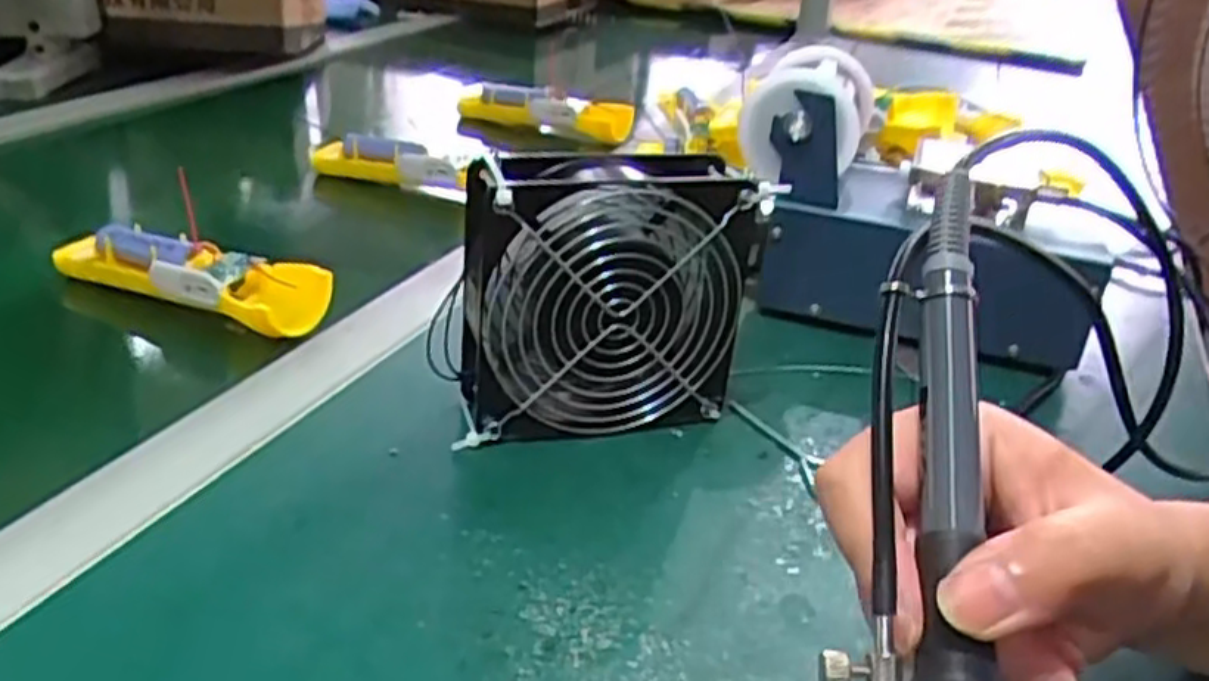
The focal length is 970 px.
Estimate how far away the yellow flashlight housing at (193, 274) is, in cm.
53.7
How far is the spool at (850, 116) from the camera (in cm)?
56.1
